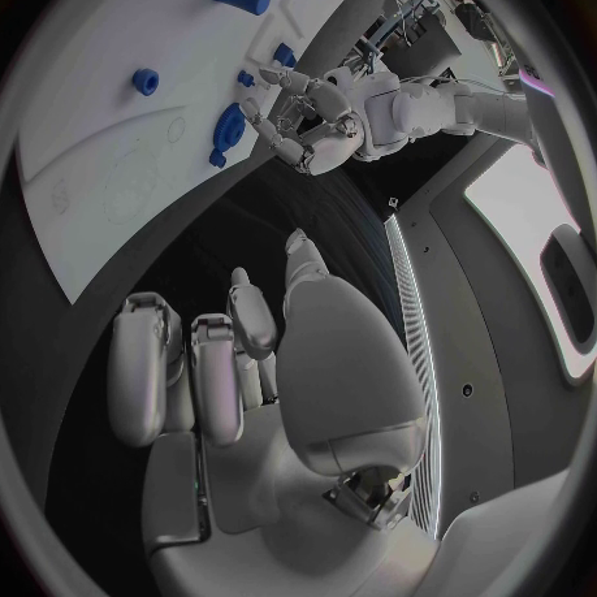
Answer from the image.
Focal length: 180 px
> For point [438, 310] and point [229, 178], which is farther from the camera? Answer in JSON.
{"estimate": "point [438, 310]"}
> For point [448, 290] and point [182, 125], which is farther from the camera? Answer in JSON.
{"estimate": "point [448, 290]"}
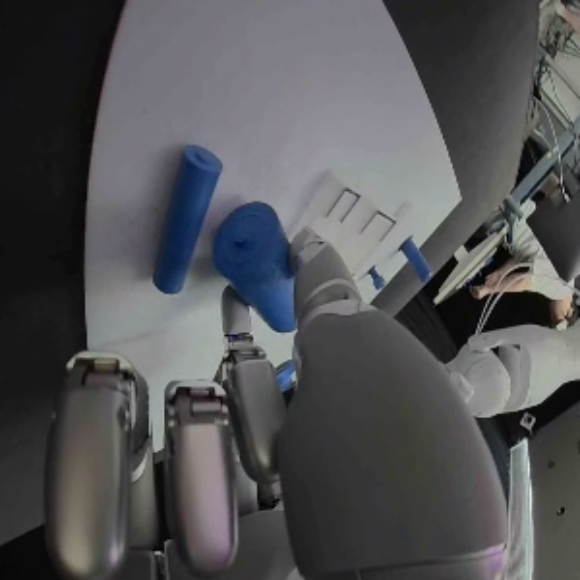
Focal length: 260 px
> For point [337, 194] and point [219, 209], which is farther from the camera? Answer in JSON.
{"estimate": "point [337, 194]"}
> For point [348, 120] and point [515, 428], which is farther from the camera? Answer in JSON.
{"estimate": "point [515, 428]"}
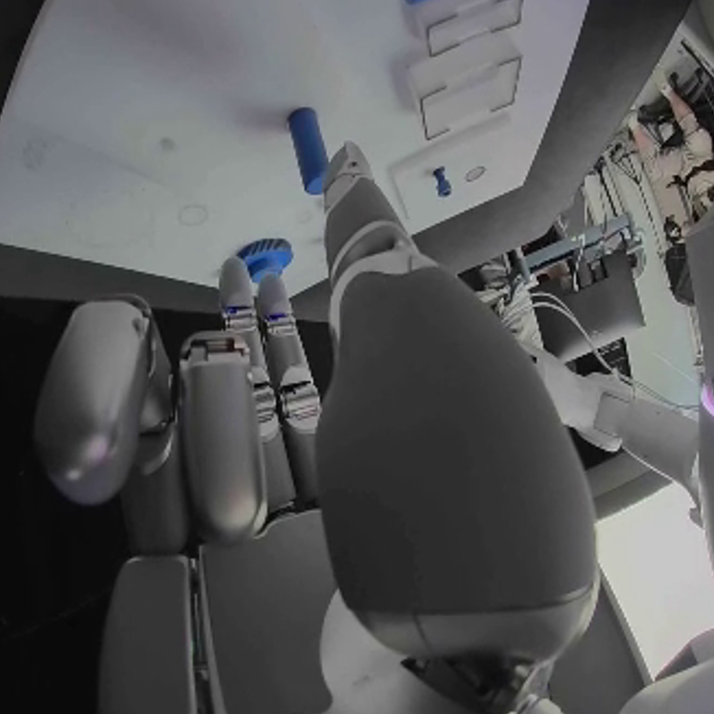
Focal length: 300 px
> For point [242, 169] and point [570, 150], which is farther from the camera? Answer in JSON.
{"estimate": "point [570, 150]"}
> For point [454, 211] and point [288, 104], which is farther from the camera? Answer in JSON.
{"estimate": "point [454, 211]"}
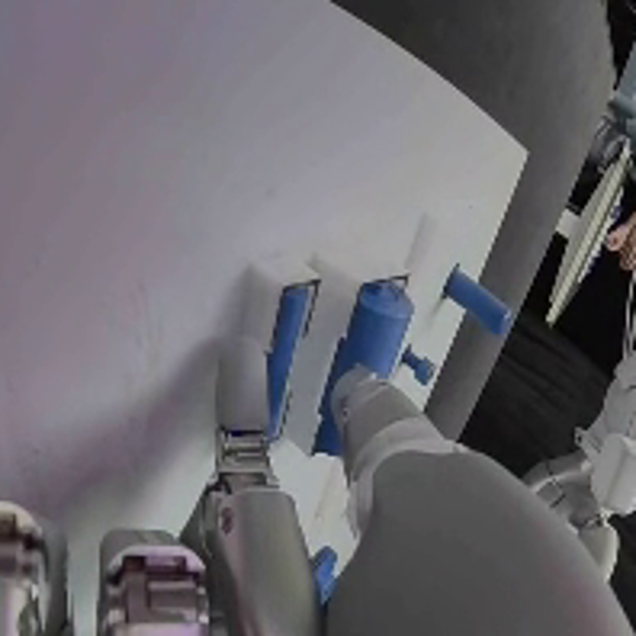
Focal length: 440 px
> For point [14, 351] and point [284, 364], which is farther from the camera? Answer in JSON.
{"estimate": "point [284, 364]"}
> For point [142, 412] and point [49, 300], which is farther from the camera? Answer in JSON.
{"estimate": "point [142, 412]"}
